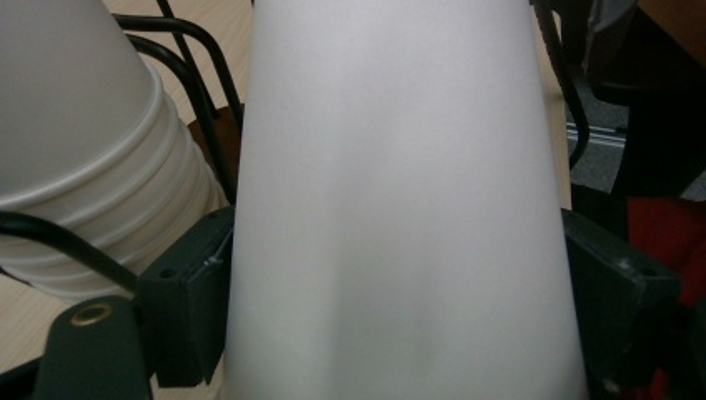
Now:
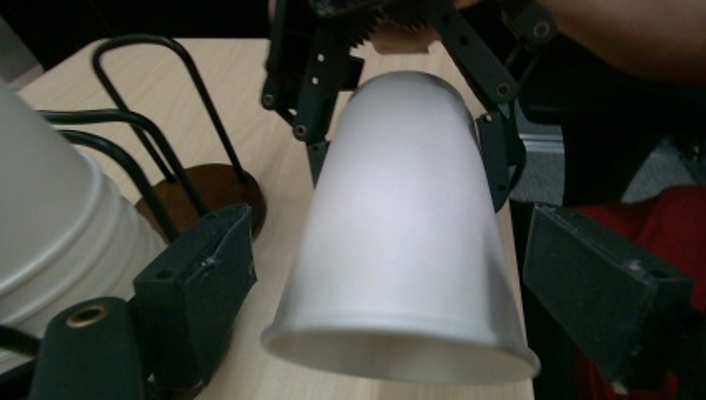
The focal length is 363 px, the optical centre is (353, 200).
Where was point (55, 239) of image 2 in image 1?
[116, 144]
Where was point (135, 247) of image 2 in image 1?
[188, 170]
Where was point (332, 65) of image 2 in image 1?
out of view
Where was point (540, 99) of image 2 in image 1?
[612, 75]
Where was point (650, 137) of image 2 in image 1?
out of view
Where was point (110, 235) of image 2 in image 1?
[166, 152]
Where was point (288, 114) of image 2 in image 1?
moved
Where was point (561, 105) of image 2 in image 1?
[637, 85]
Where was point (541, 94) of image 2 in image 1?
[615, 70]
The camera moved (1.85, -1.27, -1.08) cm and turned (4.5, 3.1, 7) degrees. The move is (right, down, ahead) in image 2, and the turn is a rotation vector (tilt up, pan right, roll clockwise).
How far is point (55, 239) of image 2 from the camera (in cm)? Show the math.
Same point in image 1: (116, 144)
Lens distortion: small
Corrected for the turn = (116, 144) rotated by (-4.5, -3.1, -7) degrees = (85, 203)
Disparity in y = 203 - 239 = -36 px
Pixels from centre = 203 - 200 = 3 px
Depth = (focal length * move down - pixels from centre * move ahead) / disparity = (363 * (-1.27) - 3 * (-1.08)) / (-36) = (-461.01 - (-3.24)) / (-36) = -457.77 / (-36) = 12.7 cm
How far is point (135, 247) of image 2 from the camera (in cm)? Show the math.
Same point in image 1: (188, 170)
Lens distortion: small
Corrected for the turn = (188, 170) rotated by (-4.5, -3.1, -7) degrees = (163, 220)
Disparity in x = 163 - 135 = 28 px
Pixels from centre = 163 - 353 = -190 px
Depth = (focal length * move right - pixels from centre * move ahead) / disparity = (363 * 1.85 - (-190) * (-1.08)) / 28 = (671.55 - 205.2) / 28 = 466.35 / 28 = 16.7 cm
